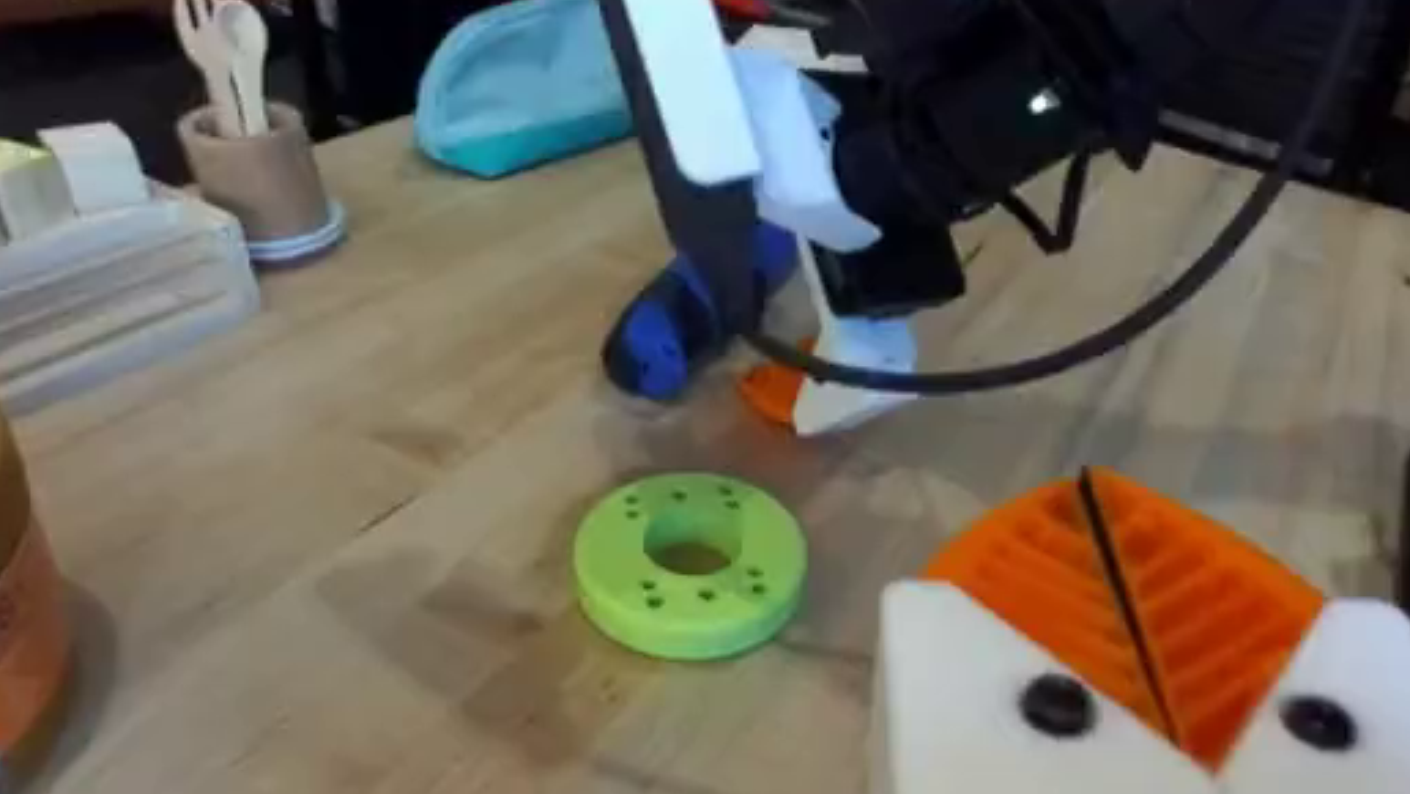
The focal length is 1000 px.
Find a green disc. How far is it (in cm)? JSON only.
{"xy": [691, 554], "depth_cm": 40.2}
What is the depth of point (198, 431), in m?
0.429
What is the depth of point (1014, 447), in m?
0.496
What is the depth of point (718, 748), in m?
0.334
